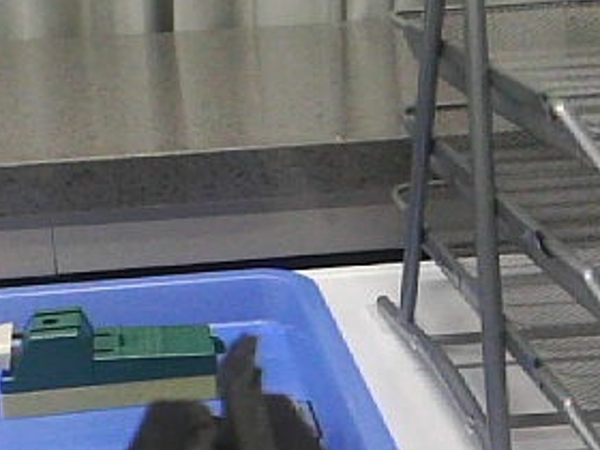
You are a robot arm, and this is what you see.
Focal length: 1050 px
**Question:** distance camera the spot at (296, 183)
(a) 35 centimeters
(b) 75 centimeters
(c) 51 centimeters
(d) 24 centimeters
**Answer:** (b) 75 centimeters

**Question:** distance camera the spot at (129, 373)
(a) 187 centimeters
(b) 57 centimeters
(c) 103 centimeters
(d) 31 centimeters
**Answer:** (b) 57 centimeters

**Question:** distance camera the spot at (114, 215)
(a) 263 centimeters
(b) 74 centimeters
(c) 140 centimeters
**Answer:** (b) 74 centimeters

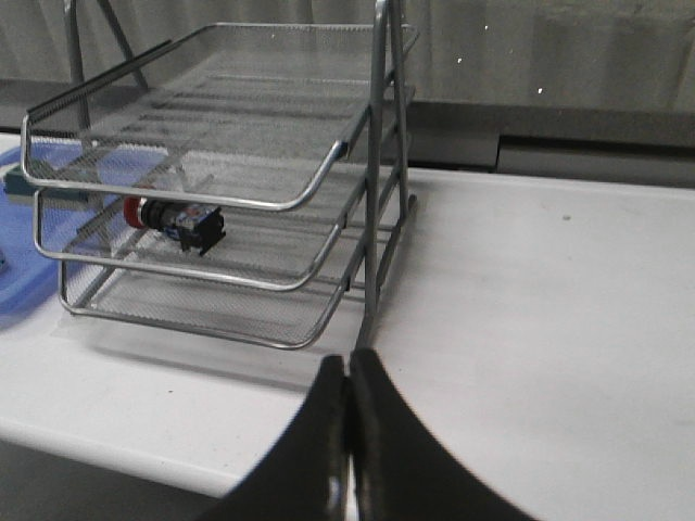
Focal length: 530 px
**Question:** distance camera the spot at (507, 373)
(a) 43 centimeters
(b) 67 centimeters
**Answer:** (a) 43 centimeters

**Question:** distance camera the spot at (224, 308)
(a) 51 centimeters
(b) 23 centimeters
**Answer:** (a) 51 centimeters

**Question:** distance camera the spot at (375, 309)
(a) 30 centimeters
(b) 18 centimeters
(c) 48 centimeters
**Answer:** (c) 48 centimeters

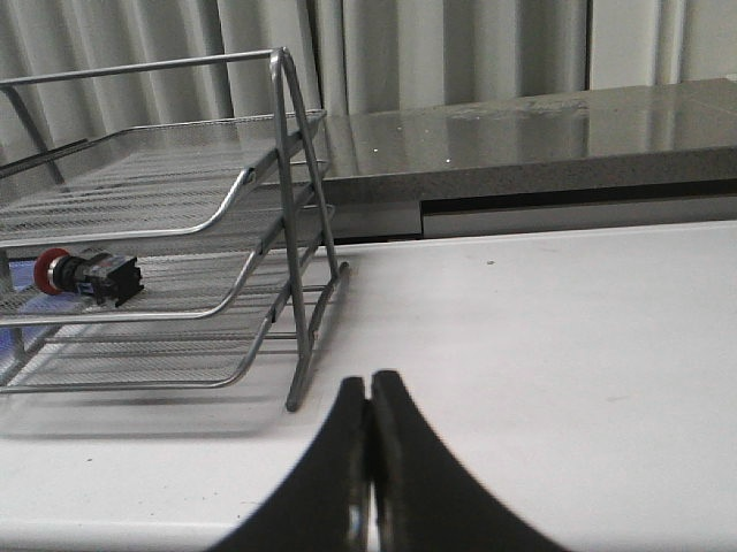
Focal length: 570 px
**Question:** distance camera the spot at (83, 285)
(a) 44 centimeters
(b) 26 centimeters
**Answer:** (a) 44 centimeters

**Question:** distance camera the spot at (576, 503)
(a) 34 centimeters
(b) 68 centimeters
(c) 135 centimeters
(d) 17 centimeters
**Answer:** (a) 34 centimeters

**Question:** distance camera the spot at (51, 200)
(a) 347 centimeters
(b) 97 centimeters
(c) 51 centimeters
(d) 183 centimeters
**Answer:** (c) 51 centimeters

